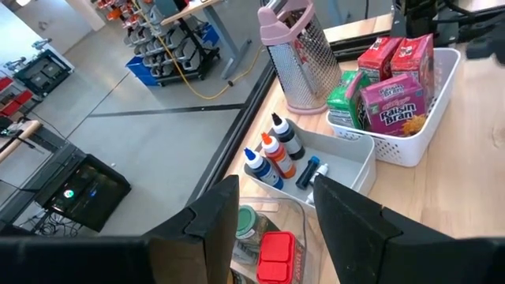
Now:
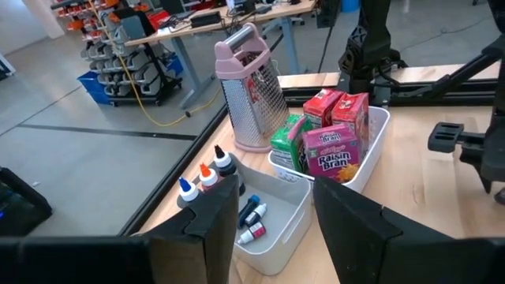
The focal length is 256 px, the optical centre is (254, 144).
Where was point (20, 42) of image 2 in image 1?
[73, 40]
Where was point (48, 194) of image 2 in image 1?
[125, 172]
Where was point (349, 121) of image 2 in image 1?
[413, 69]
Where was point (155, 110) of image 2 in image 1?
[199, 85]
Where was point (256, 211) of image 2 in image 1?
[318, 172]
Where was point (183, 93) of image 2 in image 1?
[223, 63]
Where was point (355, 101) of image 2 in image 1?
[417, 46]
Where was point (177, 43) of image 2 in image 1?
[209, 12]
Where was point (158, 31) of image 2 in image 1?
[190, 3]
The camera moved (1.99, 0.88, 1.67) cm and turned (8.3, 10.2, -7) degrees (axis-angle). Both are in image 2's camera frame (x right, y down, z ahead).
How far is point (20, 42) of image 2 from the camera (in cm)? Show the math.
Same point in image 1: (73, 40)
Lens distortion: small
With the camera's turn undone = (73, 40) rotated by (-8.3, -10.2, 7) degrees = (22, 43)
Parallax in x = 22 - 20 = 2 px, too small to triangulate
Depth ≈ 493.9 cm
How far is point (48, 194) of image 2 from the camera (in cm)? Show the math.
Same point in image 1: (125, 172)
Lens distortion: small
With the camera's turn undone = (125, 172) rotated by (-8.3, -10.2, 7) degrees = (52, 195)
Parallax in x = 52 - 48 = 4 px, too small to triangulate
Depth ≈ 224.0 cm
